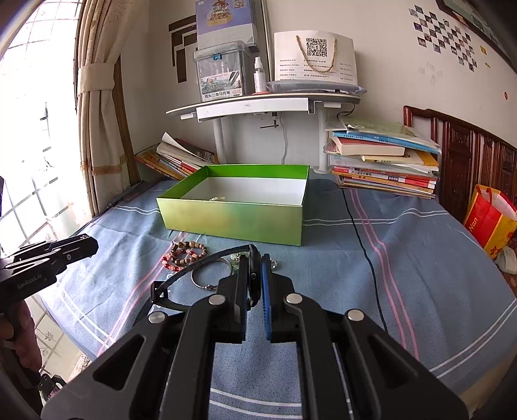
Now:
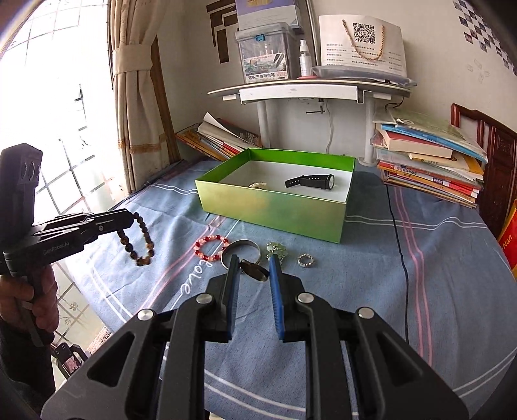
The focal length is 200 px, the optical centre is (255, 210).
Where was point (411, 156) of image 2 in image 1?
[364, 158]
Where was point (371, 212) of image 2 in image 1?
[328, 214]
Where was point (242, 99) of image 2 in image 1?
[199, 117]
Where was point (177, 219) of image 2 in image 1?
[141, 237]
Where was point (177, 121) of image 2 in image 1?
[136, 143]
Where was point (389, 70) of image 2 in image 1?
[340, 80]
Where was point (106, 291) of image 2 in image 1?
[79, 313]
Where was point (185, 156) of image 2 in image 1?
[145, 177]
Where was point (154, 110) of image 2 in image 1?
[115, 130]
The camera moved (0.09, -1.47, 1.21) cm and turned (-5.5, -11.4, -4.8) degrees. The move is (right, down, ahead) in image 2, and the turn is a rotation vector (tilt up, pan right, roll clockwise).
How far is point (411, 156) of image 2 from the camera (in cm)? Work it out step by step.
Same point in image 1: (364, 158)
Lens distortion: too large to triangulate
Depth by eye ≈ 31.4 cm
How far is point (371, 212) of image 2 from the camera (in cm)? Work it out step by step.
Same point in image 1: (328, 214)
Lens distortion: too large to triangulate
Depth by eye ≈ 33.3 cm
